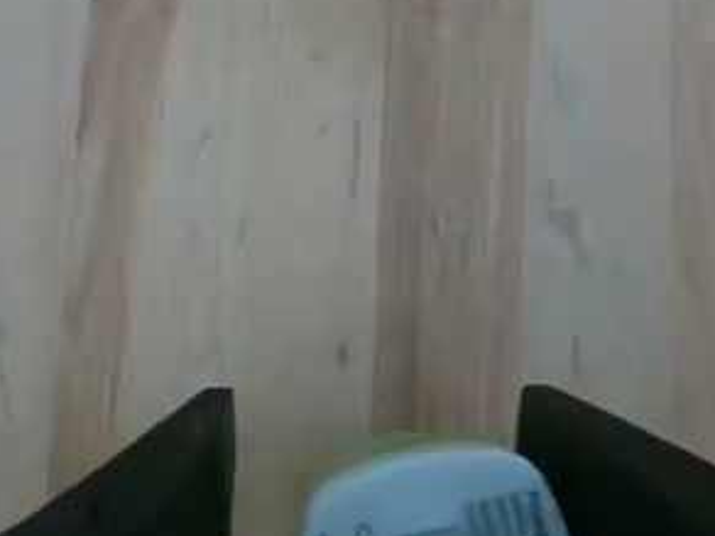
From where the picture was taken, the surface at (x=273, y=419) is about 5 inches away.
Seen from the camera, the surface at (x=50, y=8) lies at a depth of 5 inches.
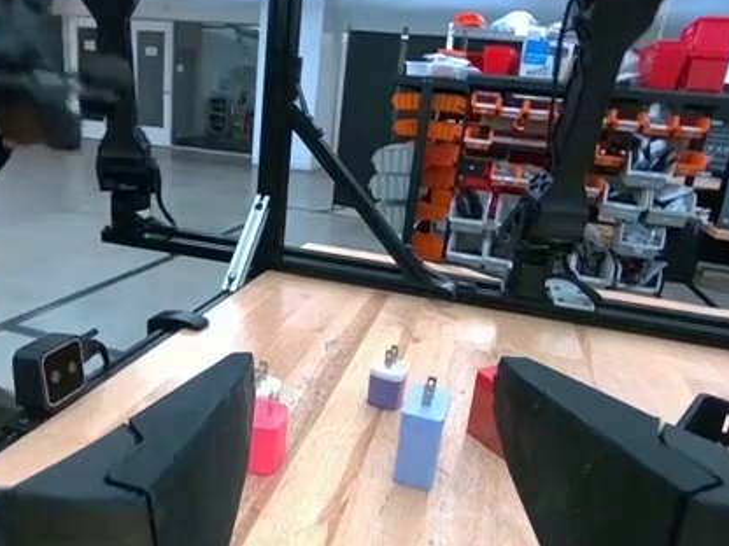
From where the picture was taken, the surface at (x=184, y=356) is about 21 inches away.
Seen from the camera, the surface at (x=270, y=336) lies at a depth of 24 inches.
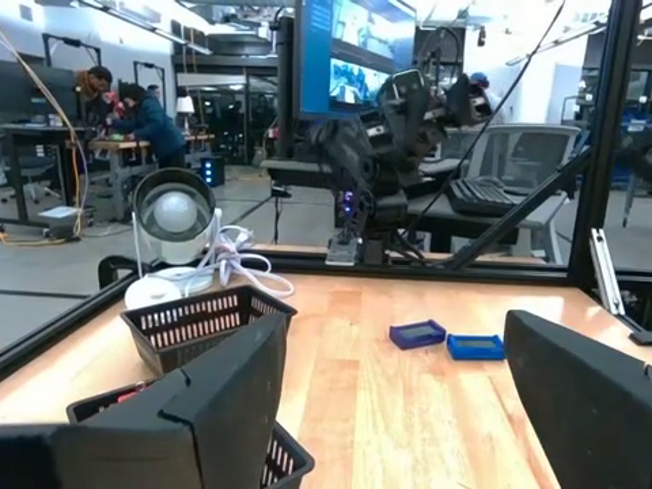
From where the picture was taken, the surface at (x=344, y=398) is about 17 inches away.
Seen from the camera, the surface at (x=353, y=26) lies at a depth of 51 inches.
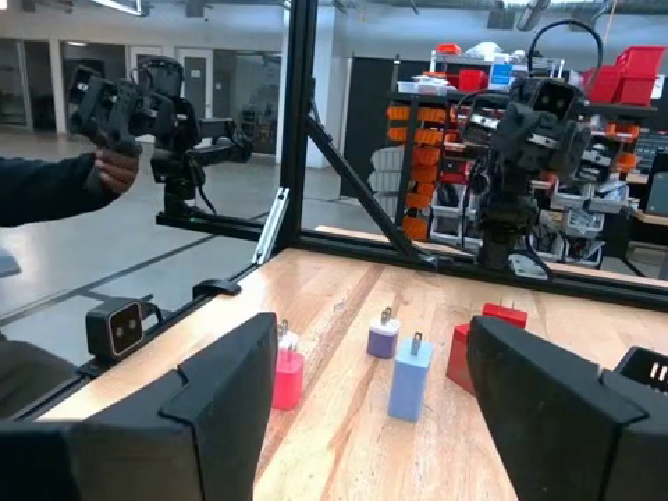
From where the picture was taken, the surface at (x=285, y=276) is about 27 inches away.
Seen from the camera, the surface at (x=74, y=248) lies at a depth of 108 inches.
